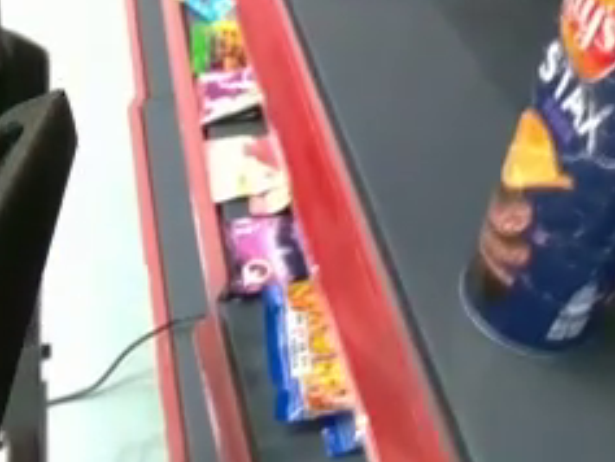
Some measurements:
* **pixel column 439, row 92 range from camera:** 53 cm.
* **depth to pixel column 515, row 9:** 60 cm.
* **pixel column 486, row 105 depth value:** 53 cm.
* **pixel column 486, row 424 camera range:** 36 cm.
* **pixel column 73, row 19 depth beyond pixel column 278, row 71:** 153 cm.
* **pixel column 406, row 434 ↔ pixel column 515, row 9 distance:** 36 cm.
